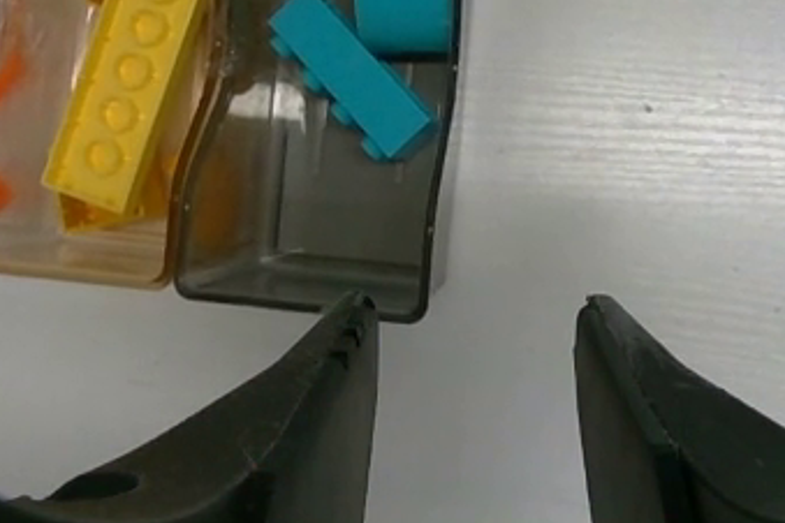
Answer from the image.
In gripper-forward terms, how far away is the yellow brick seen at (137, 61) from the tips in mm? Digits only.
152
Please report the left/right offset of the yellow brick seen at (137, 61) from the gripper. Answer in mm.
left: 114
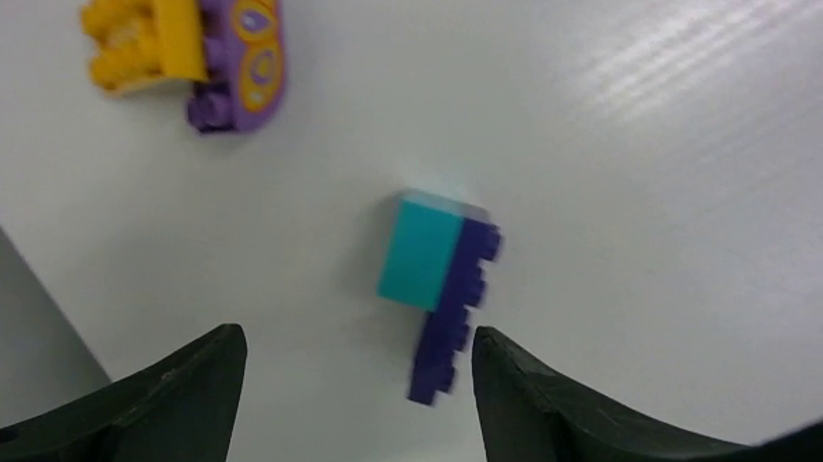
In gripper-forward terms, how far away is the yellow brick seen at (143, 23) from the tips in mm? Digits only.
70
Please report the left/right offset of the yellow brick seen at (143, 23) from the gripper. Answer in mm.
left: 60
